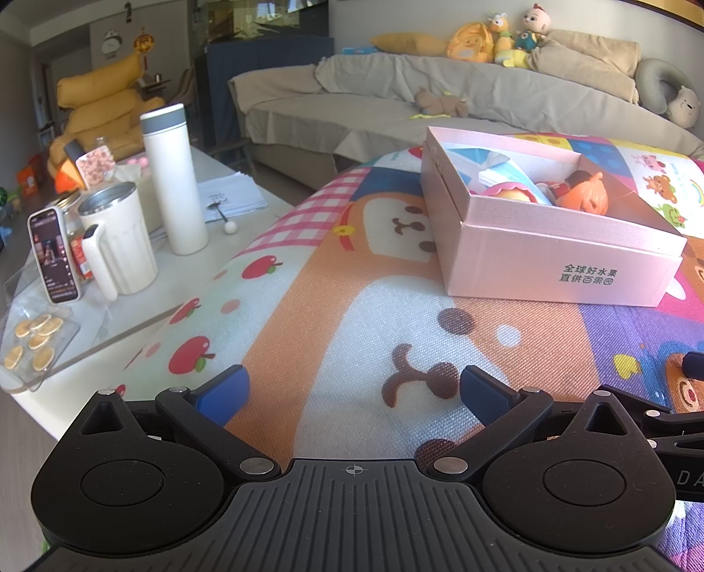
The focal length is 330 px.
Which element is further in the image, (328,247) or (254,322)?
(328,247)

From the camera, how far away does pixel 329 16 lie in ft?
6.218

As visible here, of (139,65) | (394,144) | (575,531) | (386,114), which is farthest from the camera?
(139,65)

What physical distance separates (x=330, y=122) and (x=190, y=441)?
1.309 meters

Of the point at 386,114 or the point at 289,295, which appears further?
the point at 386,114

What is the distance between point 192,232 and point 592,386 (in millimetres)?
501

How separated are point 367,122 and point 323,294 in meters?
1.116

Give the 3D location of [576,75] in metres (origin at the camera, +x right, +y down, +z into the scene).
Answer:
(0.858, -0.826, 0.840)

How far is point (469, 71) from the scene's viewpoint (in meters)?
1.195

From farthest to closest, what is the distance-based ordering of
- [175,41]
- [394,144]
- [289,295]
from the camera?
[175,41] → [394,144] → [289,295]

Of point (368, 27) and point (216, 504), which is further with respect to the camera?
point (368, 27)

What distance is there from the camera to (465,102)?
1256mm

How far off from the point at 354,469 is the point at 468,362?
119 millimetres

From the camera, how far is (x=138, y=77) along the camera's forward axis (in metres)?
1.515

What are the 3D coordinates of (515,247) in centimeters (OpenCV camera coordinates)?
(9.5, -2.5, 17.4)

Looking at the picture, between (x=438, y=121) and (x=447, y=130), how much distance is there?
3.153ft

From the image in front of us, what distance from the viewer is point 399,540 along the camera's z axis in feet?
0.136

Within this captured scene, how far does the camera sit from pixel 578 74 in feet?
2.725

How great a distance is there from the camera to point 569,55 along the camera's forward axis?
0.833 m

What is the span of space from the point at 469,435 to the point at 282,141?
5.474 ft

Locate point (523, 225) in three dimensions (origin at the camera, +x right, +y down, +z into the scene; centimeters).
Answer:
(9.7, -3.7, 16.7)

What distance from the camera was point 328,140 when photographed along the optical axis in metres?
1.231

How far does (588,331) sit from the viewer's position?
175mm
